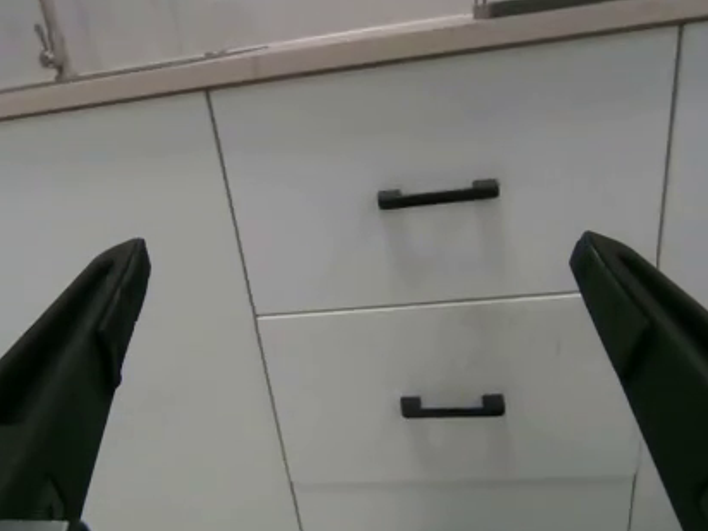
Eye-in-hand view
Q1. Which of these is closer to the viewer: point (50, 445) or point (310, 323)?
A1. Point (50, 445)

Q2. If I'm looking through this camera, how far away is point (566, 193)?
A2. 0.500 meters

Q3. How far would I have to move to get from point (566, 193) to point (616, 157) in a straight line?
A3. 0.048 meters

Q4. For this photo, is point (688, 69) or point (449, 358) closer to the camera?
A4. Point (688, 69)

